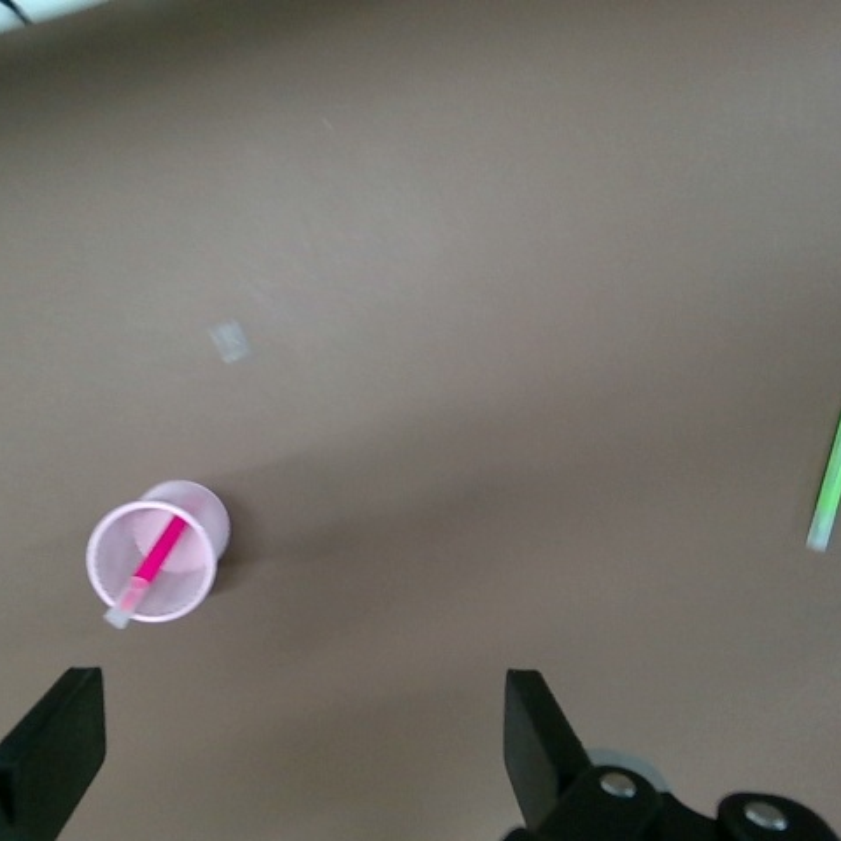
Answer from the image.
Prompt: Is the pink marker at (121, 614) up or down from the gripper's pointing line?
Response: It's down.

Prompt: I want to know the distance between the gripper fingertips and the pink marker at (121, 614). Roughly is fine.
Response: 0.36 m in a straight line.

